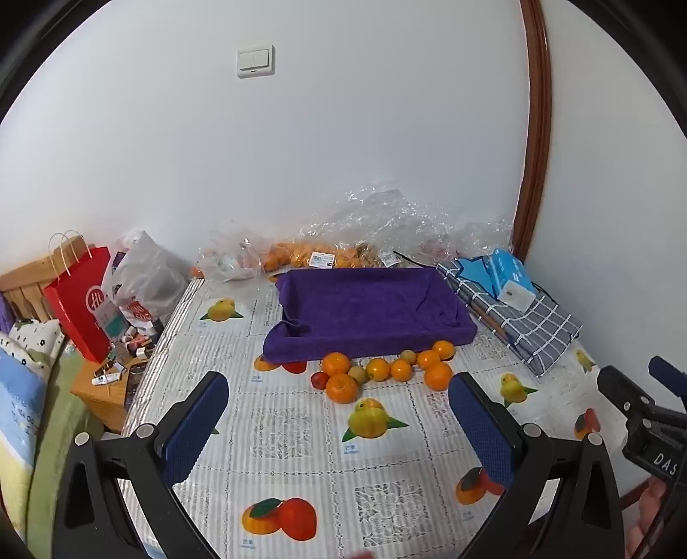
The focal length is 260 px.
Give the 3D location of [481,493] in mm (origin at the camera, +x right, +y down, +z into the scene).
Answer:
(172, 236, 219)

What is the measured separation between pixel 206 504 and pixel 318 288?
43.8cm

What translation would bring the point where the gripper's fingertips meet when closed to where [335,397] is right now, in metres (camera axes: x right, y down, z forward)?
(-0.005, 0.095, 0.198)

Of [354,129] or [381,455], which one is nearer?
[381,455]

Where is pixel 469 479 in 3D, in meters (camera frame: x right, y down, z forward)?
(0.159, 0.221, 0.237)

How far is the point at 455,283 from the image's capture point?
0.524m

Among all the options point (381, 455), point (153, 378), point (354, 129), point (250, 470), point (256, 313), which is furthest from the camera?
point (354, 129)

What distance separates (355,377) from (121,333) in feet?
2.444

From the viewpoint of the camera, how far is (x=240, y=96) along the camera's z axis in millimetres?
457

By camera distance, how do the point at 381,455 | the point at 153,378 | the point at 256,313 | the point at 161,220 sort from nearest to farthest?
the point at 381,455, the point at 153,378, the point at 256,313, the point at 161,220

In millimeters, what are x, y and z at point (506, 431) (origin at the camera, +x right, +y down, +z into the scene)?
(53, 42, 64)

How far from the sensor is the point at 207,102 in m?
0.449

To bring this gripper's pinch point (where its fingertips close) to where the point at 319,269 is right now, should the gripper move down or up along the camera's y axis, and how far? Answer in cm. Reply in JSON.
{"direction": "up", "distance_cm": 9.4}

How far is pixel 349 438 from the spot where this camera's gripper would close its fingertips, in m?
0.216

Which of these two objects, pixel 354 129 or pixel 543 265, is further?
pixel 543 265

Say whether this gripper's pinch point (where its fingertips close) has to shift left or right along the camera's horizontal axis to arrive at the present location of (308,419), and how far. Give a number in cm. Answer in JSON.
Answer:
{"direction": "left", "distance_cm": 4.1}

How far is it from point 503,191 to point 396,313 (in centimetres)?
55.9

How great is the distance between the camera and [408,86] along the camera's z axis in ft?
1.583

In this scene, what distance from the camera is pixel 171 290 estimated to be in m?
0.606

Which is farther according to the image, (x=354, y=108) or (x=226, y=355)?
(x=354, y=108)

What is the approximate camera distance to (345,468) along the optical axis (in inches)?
10.31

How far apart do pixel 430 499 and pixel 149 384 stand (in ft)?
1.422

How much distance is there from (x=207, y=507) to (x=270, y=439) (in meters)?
0.124

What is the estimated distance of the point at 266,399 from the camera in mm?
339

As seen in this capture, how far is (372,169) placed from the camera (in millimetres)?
606

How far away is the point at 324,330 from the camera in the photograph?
451mm

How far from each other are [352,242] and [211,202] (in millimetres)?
384
